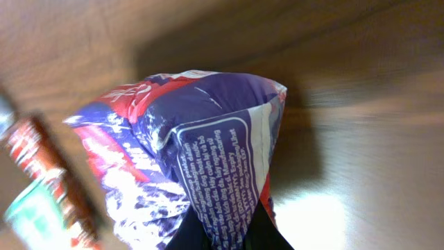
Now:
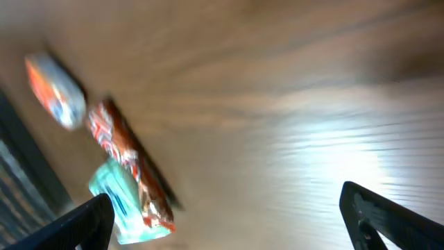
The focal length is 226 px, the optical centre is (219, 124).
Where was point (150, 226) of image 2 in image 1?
[76, 247]
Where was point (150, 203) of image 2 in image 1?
[76, 223]
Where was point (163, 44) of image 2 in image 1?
[84, 66]
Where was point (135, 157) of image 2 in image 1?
[61, 175]
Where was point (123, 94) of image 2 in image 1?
[50, 111]
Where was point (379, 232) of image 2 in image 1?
on the gripper
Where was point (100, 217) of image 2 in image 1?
on the gripper
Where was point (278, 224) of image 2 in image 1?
hidden
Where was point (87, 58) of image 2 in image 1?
[12, 74]
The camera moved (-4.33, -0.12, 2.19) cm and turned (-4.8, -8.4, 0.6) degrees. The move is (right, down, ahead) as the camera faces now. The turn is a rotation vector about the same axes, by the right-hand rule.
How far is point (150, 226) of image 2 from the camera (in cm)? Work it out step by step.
Same point in image 1: (76, 247)
Lens distortion: small
Corrected for the turn = (76, 247) rotated by (4.8, 8.4, -0.6) degrees = (124, 217)
Disparity in x = 124 − 150 = -26 px
Pixels from centre = 124 − 219 = -95 px
Depth = (focal length × move right − pixels from centre × move ahead) / disparity = (226 × (-4.33) − (-95) × 2.19) / (-26) = (-978.58 − (-208.05)) / (-26) = -770.53 / (-26) = 29.6 cm
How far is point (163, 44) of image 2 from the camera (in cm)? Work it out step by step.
Same point in image 1: (84, 66)
Lens distortion: small
Corrected for the turn = (84, 66) rotated by (4.8, 8.4, -0.6) degrees = (122, 52)
Disparity in x = 122 − 163 = -41 px
Pixels from centre = 122 − 219 = -97 px
Depth = (focal length × move right − pixels from centre × move ahead) / disparity = (226 × (-4.33) − (-97) × 2.19) / (-41) = (-978.58 − (-212.43)) / (-41) = -766.15 / (-41) = 18.7 cm
